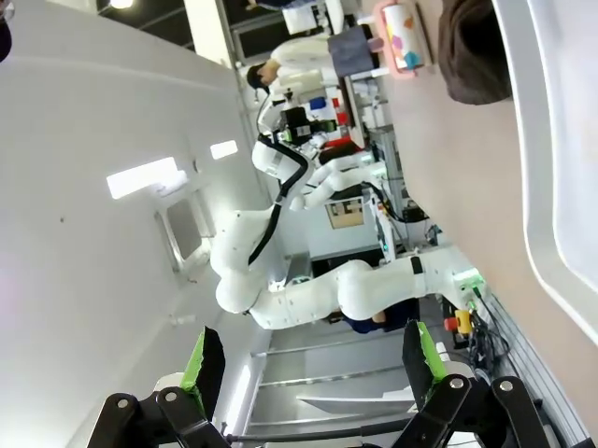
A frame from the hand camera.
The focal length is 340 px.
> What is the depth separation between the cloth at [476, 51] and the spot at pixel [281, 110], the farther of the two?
about 0.55 m
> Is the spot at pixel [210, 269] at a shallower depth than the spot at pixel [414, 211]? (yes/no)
no
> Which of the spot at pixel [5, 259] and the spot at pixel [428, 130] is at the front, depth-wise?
the spot at pixel [428, 130]
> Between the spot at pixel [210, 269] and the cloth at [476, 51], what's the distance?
about 3.36 m
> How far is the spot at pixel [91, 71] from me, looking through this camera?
about 2.05 m
